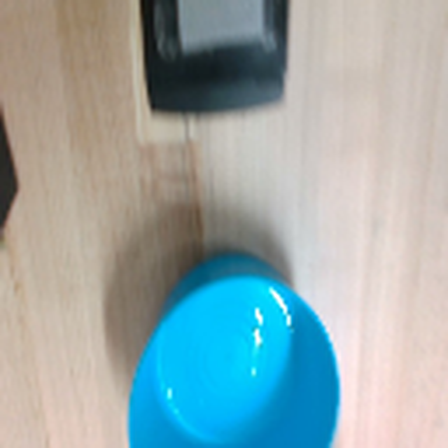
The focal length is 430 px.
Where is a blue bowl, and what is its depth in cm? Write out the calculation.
Pixel: (236, 358)
Edges: (145, 351), (334, 351)
Size in pixels = 334 - 145 = 189 px
True size ≈ 10.8 cm
Distance from the camera = focal length · true size / size in pixels = 430 · 10.8 / 189 = 24.6 cm
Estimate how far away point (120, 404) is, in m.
0.274
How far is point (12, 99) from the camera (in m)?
0.219
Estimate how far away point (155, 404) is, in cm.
26.2
